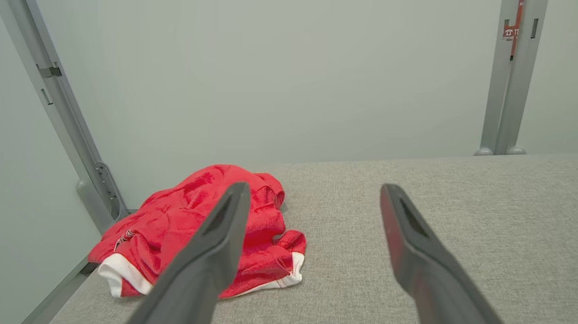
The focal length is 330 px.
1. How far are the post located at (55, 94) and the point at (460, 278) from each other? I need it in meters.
About 0.92 m.
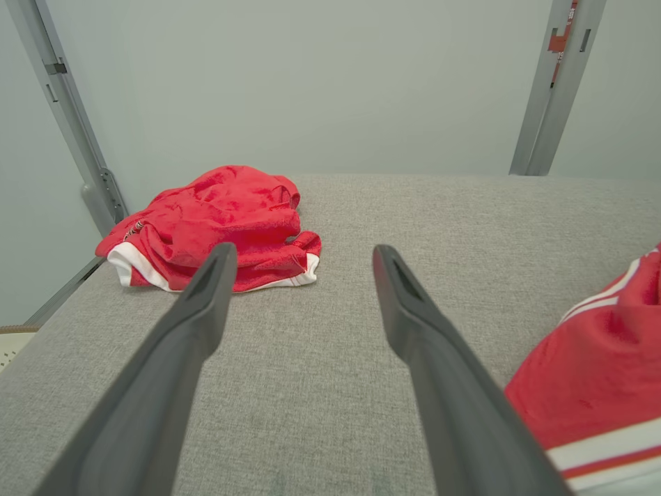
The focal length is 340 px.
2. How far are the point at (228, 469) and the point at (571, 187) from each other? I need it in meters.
About 0.43 m.
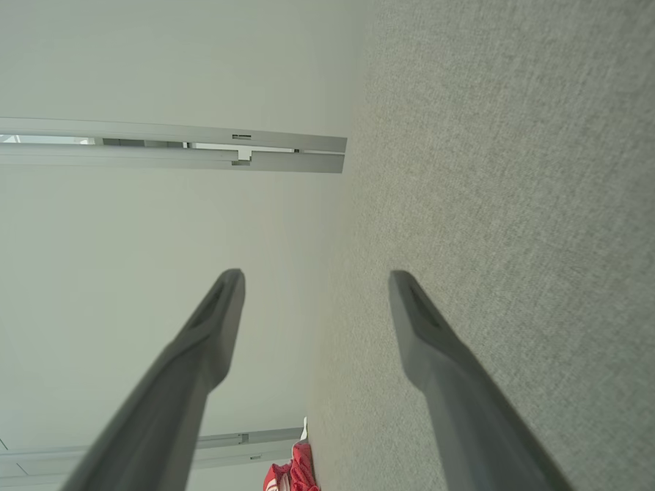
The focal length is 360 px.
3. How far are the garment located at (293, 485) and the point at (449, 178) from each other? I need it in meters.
About 0.56 m.
